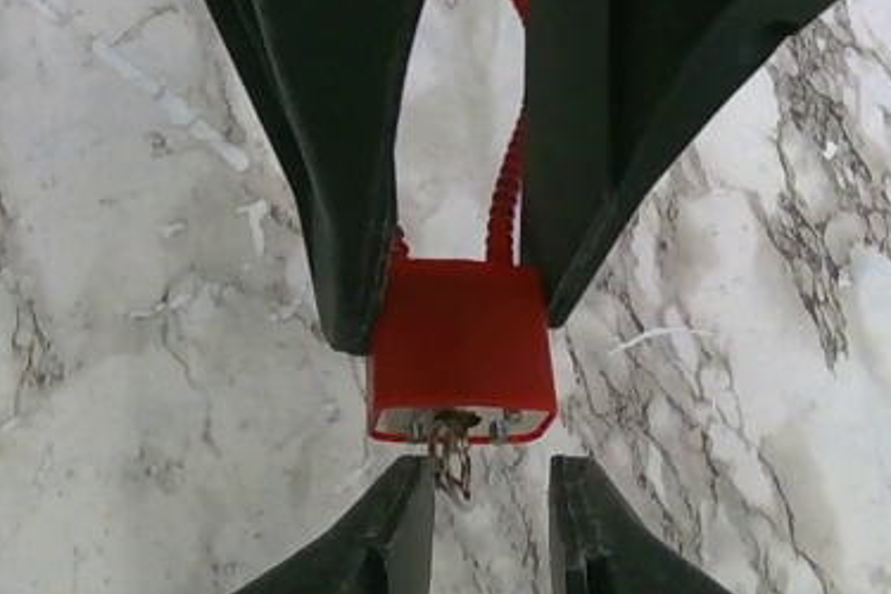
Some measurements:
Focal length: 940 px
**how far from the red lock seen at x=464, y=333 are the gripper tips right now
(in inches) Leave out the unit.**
1.2

